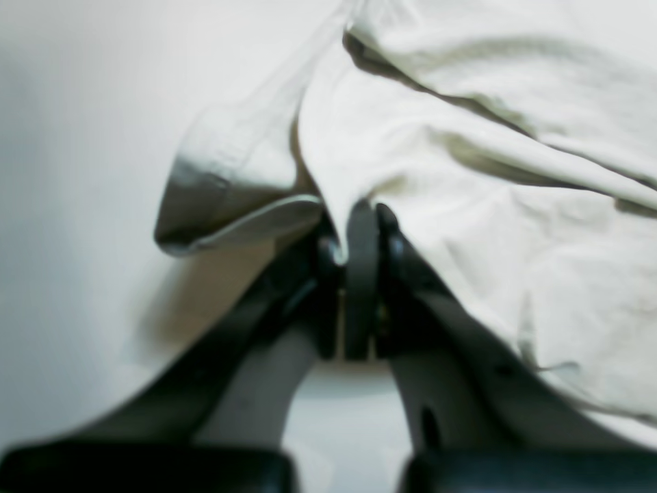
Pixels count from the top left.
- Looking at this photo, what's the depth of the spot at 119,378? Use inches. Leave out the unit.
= 8
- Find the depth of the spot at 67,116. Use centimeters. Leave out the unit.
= 23
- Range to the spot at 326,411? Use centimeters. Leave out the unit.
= 21
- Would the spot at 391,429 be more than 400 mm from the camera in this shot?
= no
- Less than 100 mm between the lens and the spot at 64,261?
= no
